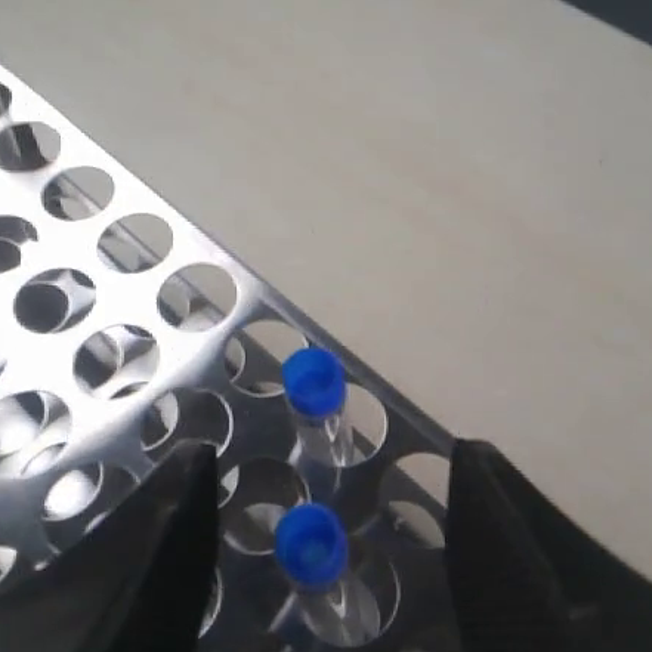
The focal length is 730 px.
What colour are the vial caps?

The vial caps are blue.

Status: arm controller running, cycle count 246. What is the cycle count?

246 cycles

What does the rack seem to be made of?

It seems to be made of shiny metal.

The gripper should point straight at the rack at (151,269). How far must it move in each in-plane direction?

Left 50mm, up 9mm.

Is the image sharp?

No, it's somewhat blurry.

